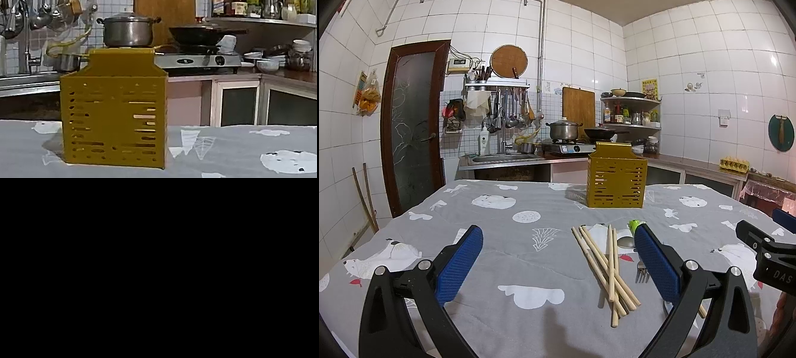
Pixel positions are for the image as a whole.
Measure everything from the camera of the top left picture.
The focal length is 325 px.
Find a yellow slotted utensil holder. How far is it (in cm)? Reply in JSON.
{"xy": [115, 117], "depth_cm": 44.7}
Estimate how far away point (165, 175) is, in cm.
43.4
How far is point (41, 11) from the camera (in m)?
1.506
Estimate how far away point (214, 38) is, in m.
1.670
